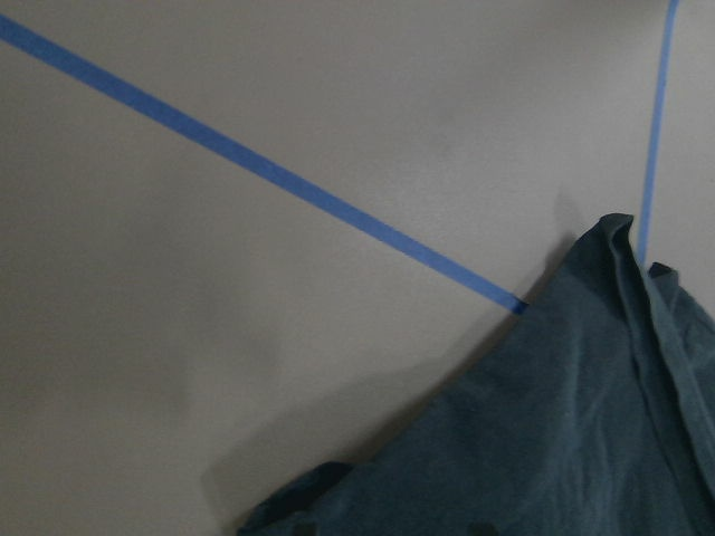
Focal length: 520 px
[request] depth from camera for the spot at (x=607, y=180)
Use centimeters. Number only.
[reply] 36.0
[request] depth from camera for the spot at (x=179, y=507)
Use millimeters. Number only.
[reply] 206
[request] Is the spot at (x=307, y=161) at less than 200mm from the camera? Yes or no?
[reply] No.
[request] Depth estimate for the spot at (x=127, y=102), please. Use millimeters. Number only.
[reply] 224
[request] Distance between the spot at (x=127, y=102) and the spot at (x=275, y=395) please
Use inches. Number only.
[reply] 5.6
